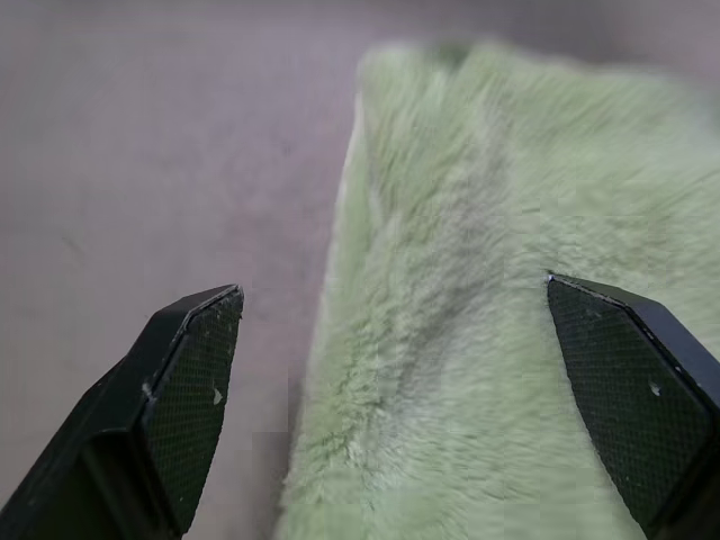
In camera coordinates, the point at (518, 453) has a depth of 9.6 centimetres.
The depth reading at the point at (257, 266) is 12.7 centimetres.
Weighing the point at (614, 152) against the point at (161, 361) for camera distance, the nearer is the point at (161, 361).
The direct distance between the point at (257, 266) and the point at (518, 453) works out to 8.2 centimetres.
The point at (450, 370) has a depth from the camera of 9.9 centimetres.
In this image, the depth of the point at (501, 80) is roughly 11.1 centimetres.
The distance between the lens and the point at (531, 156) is 10.7 centimetres.
